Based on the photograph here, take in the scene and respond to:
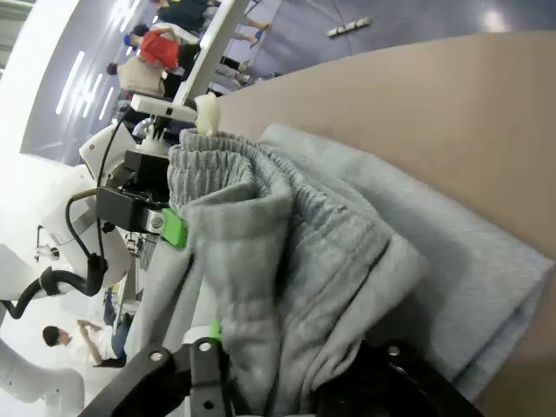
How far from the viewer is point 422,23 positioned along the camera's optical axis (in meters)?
1.31

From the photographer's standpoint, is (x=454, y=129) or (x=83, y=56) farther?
(x=83, y=56)

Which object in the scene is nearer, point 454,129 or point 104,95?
point 454,129

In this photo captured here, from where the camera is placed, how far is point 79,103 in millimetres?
4745

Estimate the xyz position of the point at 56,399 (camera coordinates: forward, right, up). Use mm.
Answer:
(547, -552, -450)

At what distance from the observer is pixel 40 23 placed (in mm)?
2656

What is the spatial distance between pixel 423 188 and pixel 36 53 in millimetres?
4610

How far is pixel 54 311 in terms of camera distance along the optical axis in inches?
108.28

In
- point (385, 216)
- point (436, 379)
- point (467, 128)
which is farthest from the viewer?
point (385, 216)

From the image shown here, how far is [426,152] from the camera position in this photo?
0.515 feet

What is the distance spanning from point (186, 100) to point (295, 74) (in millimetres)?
1305

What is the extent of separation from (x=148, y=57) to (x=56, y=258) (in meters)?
2.46

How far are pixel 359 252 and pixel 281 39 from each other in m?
3.58

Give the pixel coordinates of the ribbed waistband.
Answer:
(311, 198)

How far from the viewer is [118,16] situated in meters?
4.52

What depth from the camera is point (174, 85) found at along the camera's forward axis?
366.6 centimetres

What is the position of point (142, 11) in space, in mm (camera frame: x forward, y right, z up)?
(4707, -2571, 3935)

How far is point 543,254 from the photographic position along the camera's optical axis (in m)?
0.09
